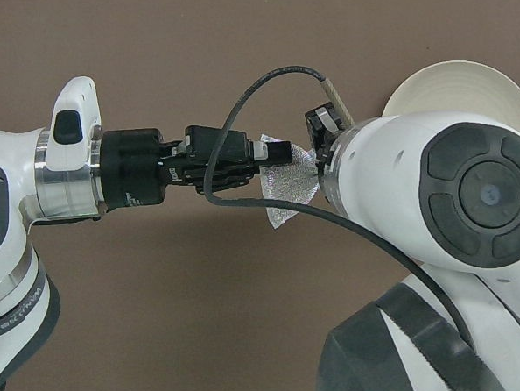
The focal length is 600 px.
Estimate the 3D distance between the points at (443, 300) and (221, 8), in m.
0.651
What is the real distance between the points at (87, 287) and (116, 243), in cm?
6.8
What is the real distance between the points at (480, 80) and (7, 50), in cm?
68.5
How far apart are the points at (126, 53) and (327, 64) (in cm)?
29.3
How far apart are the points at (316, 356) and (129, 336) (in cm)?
25.7
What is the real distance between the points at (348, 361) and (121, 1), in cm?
71.5
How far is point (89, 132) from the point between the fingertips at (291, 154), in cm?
19.0
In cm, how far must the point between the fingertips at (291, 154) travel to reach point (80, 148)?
19.6
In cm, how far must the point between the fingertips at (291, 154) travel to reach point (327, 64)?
28.7
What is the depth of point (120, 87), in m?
0.861
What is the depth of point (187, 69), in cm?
87.2
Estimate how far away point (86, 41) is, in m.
0.870
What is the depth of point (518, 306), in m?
0.317
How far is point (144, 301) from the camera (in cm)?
83.1
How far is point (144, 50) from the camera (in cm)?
87.3
